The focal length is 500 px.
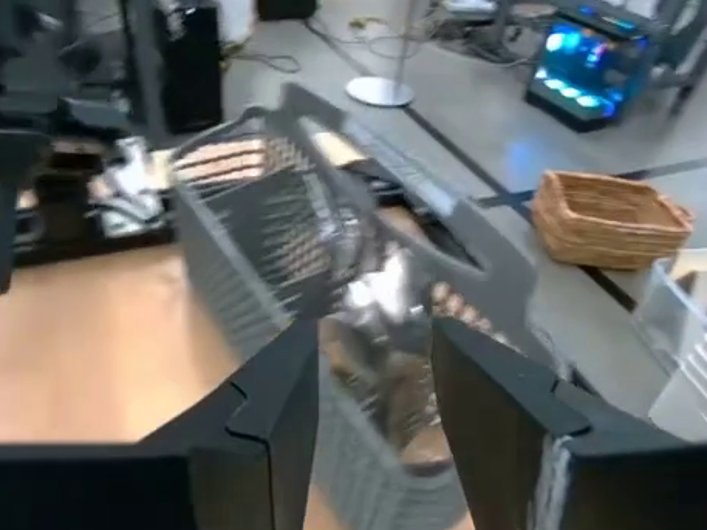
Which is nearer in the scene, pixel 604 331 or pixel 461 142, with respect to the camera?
pixel 604 331

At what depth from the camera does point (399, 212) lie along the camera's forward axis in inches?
23.50

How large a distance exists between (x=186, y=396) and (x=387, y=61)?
3183 mm

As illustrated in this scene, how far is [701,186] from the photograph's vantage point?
8.227ft

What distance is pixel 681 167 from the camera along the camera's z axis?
2634mm

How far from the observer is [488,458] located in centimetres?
7.9

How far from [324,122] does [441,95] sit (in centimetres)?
281.7

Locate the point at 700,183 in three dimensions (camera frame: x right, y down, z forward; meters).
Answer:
(1.693, -0.402, 2.532)

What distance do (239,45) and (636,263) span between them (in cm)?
251.6

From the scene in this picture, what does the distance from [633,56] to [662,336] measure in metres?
1.725

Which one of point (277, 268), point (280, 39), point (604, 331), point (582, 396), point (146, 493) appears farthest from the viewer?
point (280, 39)

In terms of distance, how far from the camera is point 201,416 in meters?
0.064

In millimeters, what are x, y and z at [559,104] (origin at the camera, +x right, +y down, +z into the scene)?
(1159, -911, 2889)

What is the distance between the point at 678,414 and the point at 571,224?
26.15 inches

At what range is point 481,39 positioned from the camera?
11.847 ft

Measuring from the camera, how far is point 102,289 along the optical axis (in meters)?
0.453

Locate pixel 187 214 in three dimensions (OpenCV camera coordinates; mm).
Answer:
(-129, -40, 382)

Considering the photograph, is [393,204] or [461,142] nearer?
[393,204]

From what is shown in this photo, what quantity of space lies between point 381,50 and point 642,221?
2.102 metres

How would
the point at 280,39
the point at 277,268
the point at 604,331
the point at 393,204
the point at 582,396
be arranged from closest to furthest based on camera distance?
the point at 582,396
the point at 277,268
the point at 393,204
the point at 604,331
the point at 280,39

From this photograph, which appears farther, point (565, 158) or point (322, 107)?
point (565, 158)

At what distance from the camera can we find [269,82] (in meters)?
2.759

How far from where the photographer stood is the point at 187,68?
1.916 meters
